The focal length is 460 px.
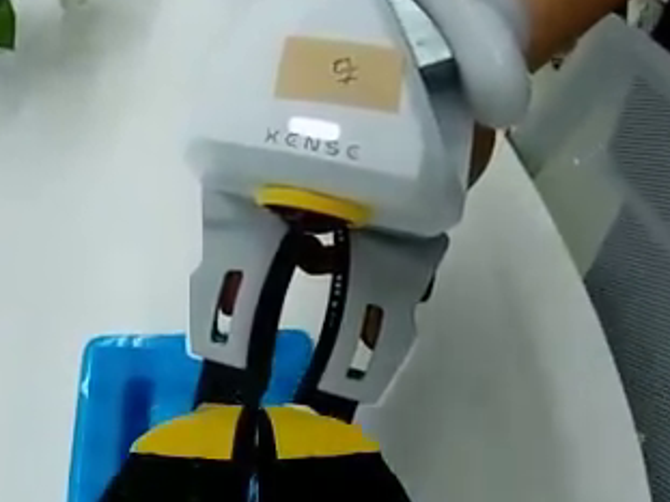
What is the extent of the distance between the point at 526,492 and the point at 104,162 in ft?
1.367

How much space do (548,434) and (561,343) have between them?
0.067 m

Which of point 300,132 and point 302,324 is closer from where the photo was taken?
point 300,132

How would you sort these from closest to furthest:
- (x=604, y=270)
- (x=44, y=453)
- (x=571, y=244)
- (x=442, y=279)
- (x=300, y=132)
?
(x=300, y=132) < (x=44, y=453) < (x=442, y=279) < (x=604, y=270) < (x=571, y=244)

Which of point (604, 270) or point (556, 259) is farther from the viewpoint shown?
point (604, 270)

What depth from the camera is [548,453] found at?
245 mm

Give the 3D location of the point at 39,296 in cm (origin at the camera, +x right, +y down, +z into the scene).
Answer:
(-21.0, 3.8, 27.8)

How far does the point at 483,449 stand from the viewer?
0.812ft

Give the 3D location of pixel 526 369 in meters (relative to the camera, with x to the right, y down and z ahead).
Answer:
(0.130, 0.080, 0.280)

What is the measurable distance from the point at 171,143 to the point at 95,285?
0.513 feet

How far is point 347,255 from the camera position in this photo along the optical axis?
14.8 centimetres

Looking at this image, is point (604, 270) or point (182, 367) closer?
point (182, 367)

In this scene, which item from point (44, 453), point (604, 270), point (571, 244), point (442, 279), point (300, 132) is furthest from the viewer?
point (571, 244)

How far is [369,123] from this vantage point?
3.29 inches

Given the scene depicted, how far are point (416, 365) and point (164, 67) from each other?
40.9 cm

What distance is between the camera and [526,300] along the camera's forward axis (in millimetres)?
311

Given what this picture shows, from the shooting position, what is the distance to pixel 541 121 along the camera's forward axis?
388 mm

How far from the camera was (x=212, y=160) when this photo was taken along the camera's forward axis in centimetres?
9.1

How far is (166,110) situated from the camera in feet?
1.343

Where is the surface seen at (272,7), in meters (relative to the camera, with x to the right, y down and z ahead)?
(-0.012, -0.054, 0.090)

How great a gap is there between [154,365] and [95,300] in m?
0.085

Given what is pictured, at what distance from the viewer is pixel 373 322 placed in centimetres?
15.3

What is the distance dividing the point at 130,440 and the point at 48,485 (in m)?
0.062
